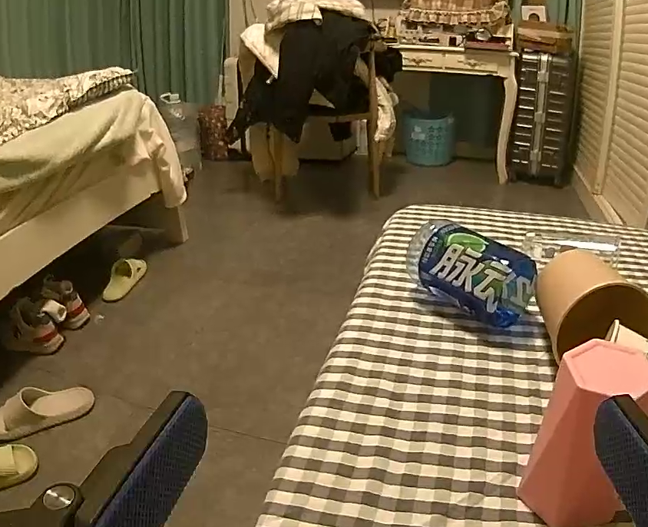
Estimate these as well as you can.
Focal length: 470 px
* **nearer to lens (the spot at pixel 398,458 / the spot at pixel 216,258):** the spot at pixel 398,458
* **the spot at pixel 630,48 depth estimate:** 142 cm
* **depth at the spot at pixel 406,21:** 231 cm
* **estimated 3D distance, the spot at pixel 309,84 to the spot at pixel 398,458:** 156 cm
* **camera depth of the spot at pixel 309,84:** 162 cm
